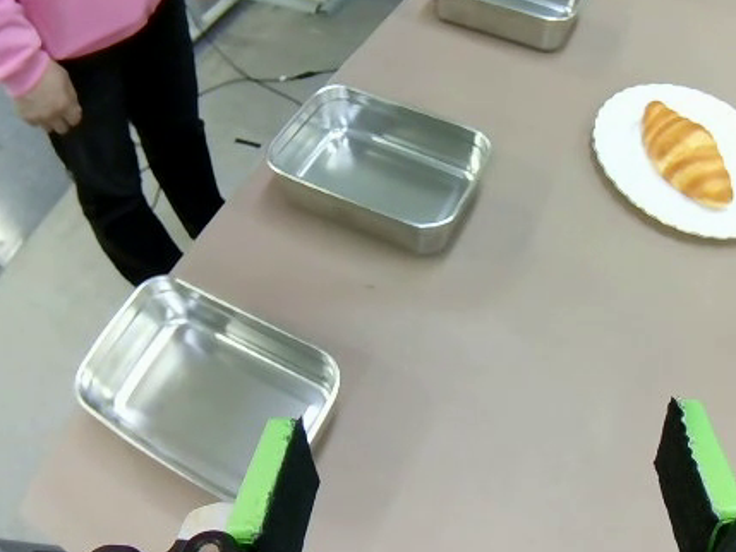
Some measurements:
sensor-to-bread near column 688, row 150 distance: 557 mm
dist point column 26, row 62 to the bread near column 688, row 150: 819 mm
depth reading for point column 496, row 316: 511 mm
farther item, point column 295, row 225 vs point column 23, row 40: point column 23, row 40
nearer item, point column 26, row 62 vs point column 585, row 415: point column 585, row 415
